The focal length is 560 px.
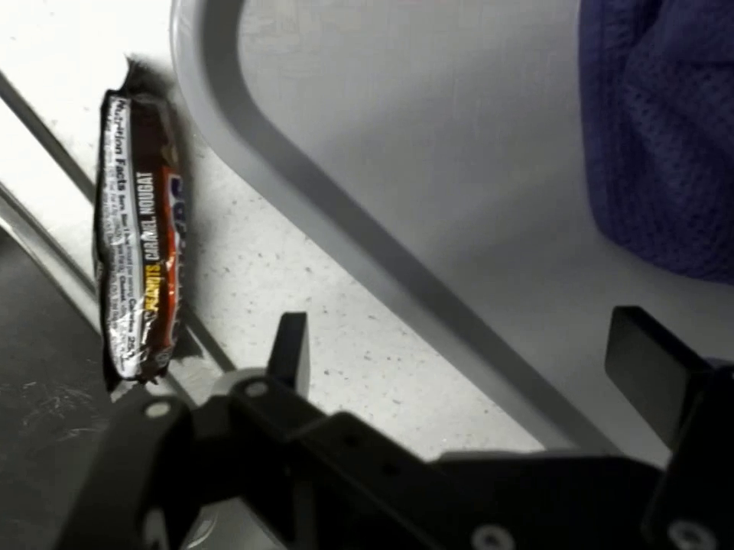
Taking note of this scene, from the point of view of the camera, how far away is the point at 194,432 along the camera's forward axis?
110mm

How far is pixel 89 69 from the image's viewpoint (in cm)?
21.6

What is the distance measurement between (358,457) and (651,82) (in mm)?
161

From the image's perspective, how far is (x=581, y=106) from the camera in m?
0.211

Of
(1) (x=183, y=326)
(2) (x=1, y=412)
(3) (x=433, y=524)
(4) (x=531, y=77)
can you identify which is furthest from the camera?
(2) (x=1, y=412)

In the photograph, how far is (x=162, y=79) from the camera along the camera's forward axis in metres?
0.216

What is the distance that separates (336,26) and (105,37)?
8.9 centimetres

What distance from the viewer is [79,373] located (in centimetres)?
43.2

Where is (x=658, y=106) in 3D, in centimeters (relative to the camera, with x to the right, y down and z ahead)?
(9.6, -5.6, 18.6)

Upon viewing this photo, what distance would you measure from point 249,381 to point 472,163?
143mm

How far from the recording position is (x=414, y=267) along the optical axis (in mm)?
238

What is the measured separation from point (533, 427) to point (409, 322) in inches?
3.06

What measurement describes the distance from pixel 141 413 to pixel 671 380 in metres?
0.114

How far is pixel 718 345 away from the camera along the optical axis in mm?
252

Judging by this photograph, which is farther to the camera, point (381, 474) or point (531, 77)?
point (531, 77)

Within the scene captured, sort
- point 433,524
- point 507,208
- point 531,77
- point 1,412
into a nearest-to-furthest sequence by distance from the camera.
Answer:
point 433,524, point 531,77, point 507,208, point 1,412

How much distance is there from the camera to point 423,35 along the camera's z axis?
205 mm

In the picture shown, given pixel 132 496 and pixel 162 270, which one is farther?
pixel 162 270

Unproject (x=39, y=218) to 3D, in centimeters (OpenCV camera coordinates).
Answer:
(-14.3, -2.5, 24.1)

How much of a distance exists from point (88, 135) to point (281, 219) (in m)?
0.086

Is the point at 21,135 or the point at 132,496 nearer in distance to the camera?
the point at 132,496

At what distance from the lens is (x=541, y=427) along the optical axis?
0.256 metres

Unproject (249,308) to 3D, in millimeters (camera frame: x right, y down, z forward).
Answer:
(-54, 15, 257)
